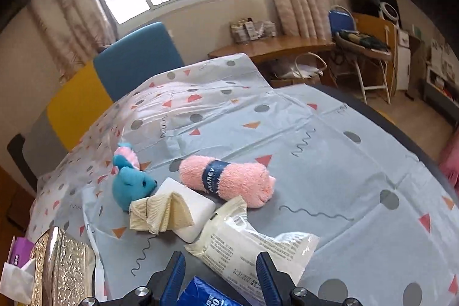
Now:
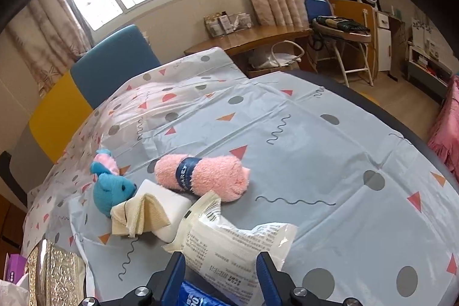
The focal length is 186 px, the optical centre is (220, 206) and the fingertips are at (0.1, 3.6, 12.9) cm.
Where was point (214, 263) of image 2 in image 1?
[238, 267]
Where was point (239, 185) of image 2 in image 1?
[265, 192]
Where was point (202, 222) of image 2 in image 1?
[230, 225]
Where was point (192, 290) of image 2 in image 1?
[213, 292]
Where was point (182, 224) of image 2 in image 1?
[207, 226]
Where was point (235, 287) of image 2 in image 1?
[257, 291]
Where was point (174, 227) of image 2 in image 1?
[197, 228]
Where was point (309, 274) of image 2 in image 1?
[326, 283]
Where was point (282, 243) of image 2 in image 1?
[304, 251]
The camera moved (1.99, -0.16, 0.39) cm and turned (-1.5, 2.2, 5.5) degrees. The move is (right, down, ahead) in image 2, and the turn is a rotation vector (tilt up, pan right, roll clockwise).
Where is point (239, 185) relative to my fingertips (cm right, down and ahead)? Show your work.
Match in image 1: (265, 192)
Lens distortion: small
With the camera's turn undone = (265, 192) rotated by (1.5, -2.2, -5.5) degrees = (256, 183)
Parallax in x = 256 - 239 = 17 px
Pixels from centre = 256 - 220 = 36 px
Depth = (focal length * move right - pixels from centre * move ahead) / parallax = (186 * 1.99 - 36 * 0.39) / 17 = (370.14 - 14.04) / 17 = 356.1 / 17 = 20.9 cm
Right of the camera = (x - centre x) * depth / focal length = (239 - 220) * 20.9 / 186 = 2.1 cm
Down from the camera = (y - centre y) * depth / focal length = (185 - 206) * 20.9 / 186 = -2.4 cm
From the fingertips = (right, down, depth) - fingertips = (2.1, -2.4, 20.9) - (0.1, 3.6, 12.9) = (2.0, -6.0, 8.0) cm
Between the fingers? no
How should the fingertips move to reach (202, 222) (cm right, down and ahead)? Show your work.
Match in image 1: (230, 225)
Lens distortion: small
With the camera's turn undone = (230, 225) rotated by (1.5, -2.2, -5.5) degrees = (224, 219)
Parallax in x = 224 - 202 = 22 px
Pixels from centre = 224 - 220 = 4 px
Depth = (focal length * move right - pixels from centre * move ahead) / parallax = (186 * 1.99 - 4 * 0.39) / 22 = (370.14 - 1.56) / 22 = 368.58 / 22 = 16.8 cm
Right of the camera = (x - centre x) * depth / focal length = (202 - 220) * 16.8 / 186 = -1.6 cm
Down from the camera = (y - centre y) * depth / focal length = (222 - 206) * 16.8 / 186 = 1.4 cm
From the fingertips = (right, down, depth) - fingertips = (-1.6, 1.4, 16.8) - (0.1, 3.6, 12.9) = (-1.7, -2.2, 3.9) cm
Between the fingers? no
